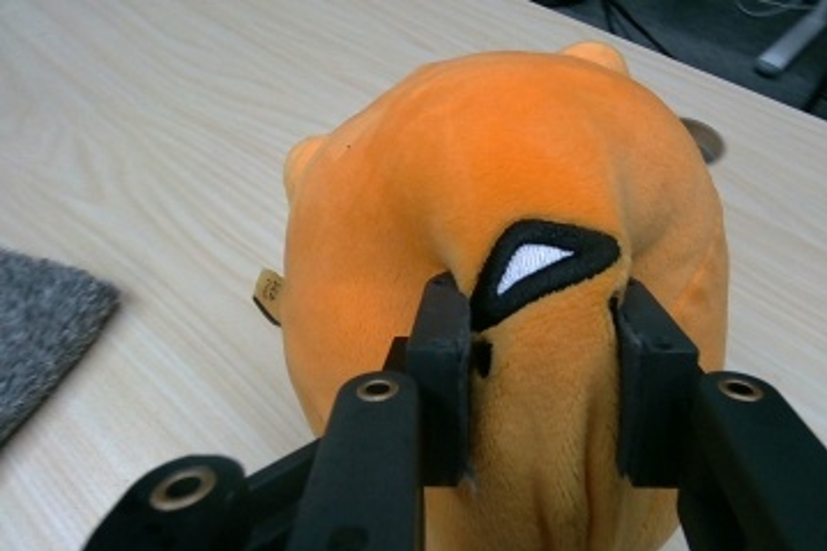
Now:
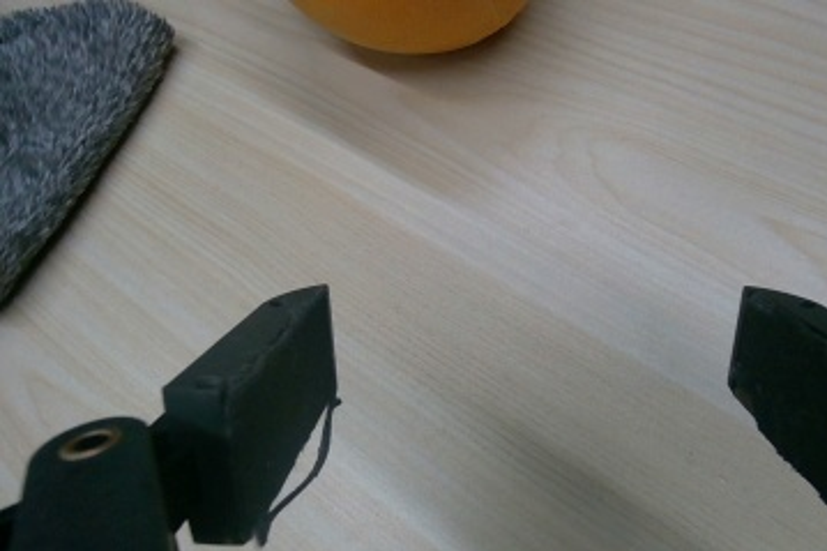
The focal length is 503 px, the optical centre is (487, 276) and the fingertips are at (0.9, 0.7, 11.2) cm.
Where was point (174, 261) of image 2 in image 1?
out of view
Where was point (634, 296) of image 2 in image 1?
out of view
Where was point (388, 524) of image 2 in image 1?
out of view
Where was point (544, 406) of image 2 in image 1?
out of view
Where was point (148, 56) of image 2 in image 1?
[83, 324]
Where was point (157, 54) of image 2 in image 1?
[95, 320]
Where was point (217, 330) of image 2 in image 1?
out of view
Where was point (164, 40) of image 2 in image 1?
[106, 304]
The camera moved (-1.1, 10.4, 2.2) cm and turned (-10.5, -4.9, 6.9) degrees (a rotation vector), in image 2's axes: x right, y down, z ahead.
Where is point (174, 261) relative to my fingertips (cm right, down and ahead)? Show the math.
Same point in image 1: out of view, so can't triangulate
Depth by eye ≈ 19.9 cm
Right of the camera = (x - centre x) × depth / focal length = (174 - 487) × 19.9 / 503 = -12.4 cm
Down from the camera = (y - centre y) × depth / focal length = (261 - 276) × 19.9 / 503 = -0.6 cm
From the fingertips = (right, down, depth) - fingertips = (-12.4, -0.6, 19.9) - (0.9, 0.7, 11.2) = (-13.3, -1.3, 8.7) cm
Between the fingers? no
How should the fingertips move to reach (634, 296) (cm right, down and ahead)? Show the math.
Same point in image 1: out of view, so can't triangulate
Depth by eye ≈ 17.1 cm
Right of the camera = (x - centre x) × depth / focal length = (634 - 487) × 17.1 / 503 = 5.0 cm
Down from the camera = (y - centre y) × depth / focal length = (296 - 276) × 17.1 / 503 = 0.7 cm
From the fingertips = (right, down, depth) - fingertips = (5.0, 0.7, 17.1) - (0.9, 0.7, 11.2) = (4.1, 0.0, 5.9) cm
Between the fingers? no
